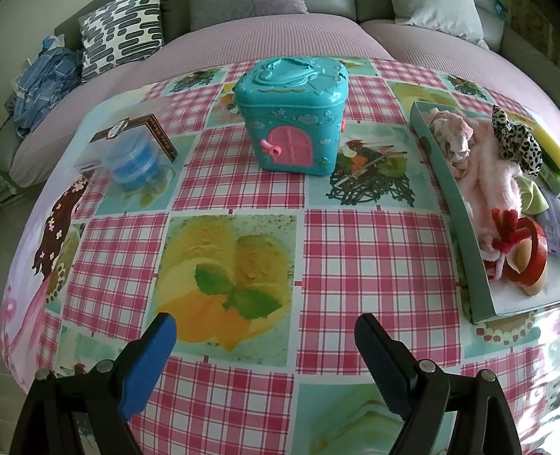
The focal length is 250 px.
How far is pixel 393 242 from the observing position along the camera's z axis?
17.3 cm

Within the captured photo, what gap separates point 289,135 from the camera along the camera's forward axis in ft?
0.573

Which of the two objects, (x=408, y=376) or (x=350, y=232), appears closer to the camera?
(x=408, y=376)

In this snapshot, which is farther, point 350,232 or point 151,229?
point 151,229

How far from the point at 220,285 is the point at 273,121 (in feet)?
0.413

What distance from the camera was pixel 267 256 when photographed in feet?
0.590

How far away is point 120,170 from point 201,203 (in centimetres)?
9.7

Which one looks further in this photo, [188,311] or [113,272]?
[113,272]

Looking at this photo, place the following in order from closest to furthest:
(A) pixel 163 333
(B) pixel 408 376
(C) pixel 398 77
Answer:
(B) pixel 408 376 → (A) pixel 163 333 → (C) pixel 398 77

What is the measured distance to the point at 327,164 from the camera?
0.196 meters

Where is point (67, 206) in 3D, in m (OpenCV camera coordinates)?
(-0.296, -0.039, 0.245)

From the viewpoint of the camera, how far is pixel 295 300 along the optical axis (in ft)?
0.526

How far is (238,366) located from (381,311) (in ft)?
0.338

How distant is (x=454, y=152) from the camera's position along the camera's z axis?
0.534 ft

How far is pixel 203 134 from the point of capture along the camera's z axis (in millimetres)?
268

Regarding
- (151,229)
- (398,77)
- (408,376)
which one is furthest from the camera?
(398,77)

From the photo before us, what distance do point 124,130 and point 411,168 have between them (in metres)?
0.288

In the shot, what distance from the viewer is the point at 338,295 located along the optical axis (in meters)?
0.159

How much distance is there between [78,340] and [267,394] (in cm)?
18.9

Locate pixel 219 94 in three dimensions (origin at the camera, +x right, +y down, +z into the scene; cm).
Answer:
(-8.4, -19.6, 31.1)

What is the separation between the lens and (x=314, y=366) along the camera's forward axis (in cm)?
13.6

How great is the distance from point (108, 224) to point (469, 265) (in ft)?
1.120

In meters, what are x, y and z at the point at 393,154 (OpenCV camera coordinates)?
(0.114, -0.075, 0.218)
